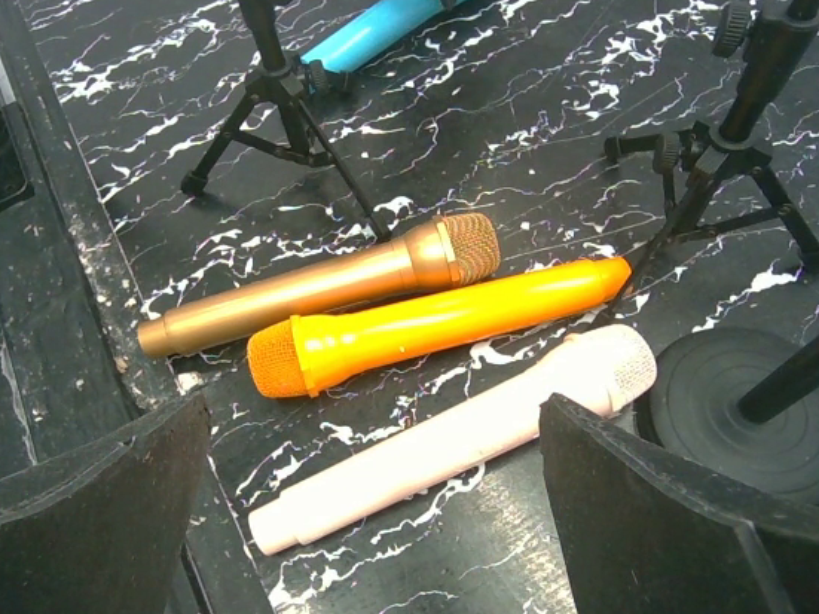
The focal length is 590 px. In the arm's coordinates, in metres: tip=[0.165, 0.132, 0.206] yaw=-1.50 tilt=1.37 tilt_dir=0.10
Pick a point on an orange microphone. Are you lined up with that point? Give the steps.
Orange microphone: pixel (302, 356)
Where the gripper would land if lowered vertically: (415, 537)
Offset right in the image ≈ -0.058 m
Offset up in the image ≈ 0.090 m
Image right, in the arm's axes = (cos(yaw), sin(yaw)) = (cos(-1.50), sin(-1.50)) = (0.071, -0.997)
Image up, in the arm's axes = (-sin(yaw), cos(yaw)) = (0.997, 0.071)
Move = offset right * image right + offset up * image up = -0.058 * (0.071, -0.997) + 0.090 * (0.997, 0.071) = (0.086, 0.064) m
Goal = tip + move = (0.165, 0.132) + (0.086, 0.064) = (0.251, 0.196) m
Length of the move = sqrt(0.086^2 + 0.064^2) = 0.107 m
Lined up (within 0.02 m)? 0.107 >= 0.02, so no
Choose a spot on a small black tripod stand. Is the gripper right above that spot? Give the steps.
Small black tripod stand: pixel (281, 79)
Where the gripper would land if lowered vertically: (415, 537)
Offset right in the image ≈ -0.071 m
Offset up in the image ≈ 0.257 m
Image right, in the arm's axes = (cos(yaw), sin(yaw)) = (cos(-1.50), sin(-1.50)) = (0.071, -0.997)
Image up, in the arm's axes = (-sin(yaw), cos(yaw)) = (0.997, 0.071)
Move = offset right * image right + offset up * image up = -0.071 * (0.071, -0.997) + 0.257 * (0.997, 0.071) = (0.251, 0.089) m
Goal = tip + move = (0.165, 0.132) + (0.251, 0.089) = (0.416, 0.221) m
Length of the move = sqrt(0.251^2 + 0.089^2) = 0.266 m
Lined up (within 0.02 m)? 0.266 >= 0.02, so no
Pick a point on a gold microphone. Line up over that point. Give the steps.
Gold microphone: pixel (451, 251)
Where the gripper would land if lowered vertically: (415, 537)
Offset right in the image ≈ 0.028 m
Offset up in the image ≈ 0.156 m
Image right, in the arm's axes = (cos(yaw), sin(yaw)) = (cos(-1.50), sin(-1.50)) = (0.071, -0.997)
Image up, in the arm's axes = (-sin(yaw), cos(yaw)) = (0.997, 0.071)
Move = offset right * image right + offset up * image up = 0.028 * (0.071, -0.997) + 0.156 * (0.997, 0.071) = (0.158, -0.017) m
Goal = tip + move = (0.165, 0.132) + (0.158, -0.017) = (0.323, 0.115) m
Length of the move = sqrt(0.158^2 + (-0.017)^2) = 0.159 m
Lined up to begin with (within 0.02 m)? 0.159 >= 0.02, so no
